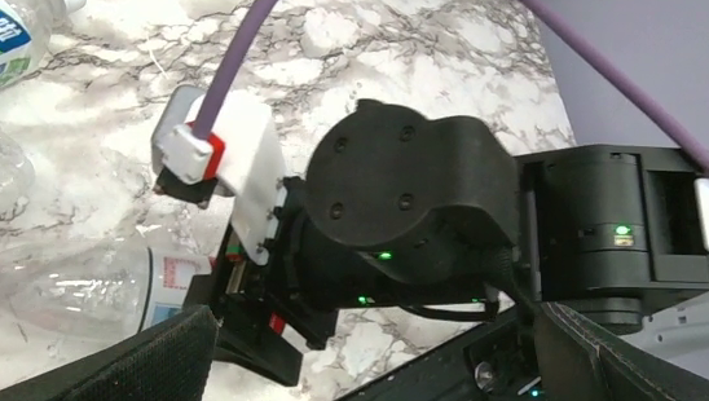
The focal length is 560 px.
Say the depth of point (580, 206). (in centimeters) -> 23.7 centimetres
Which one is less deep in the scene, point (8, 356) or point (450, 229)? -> point (450, 229)
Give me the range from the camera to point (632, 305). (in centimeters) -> 22.5 centimetres
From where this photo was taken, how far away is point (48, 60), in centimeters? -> 41.5 centimetres
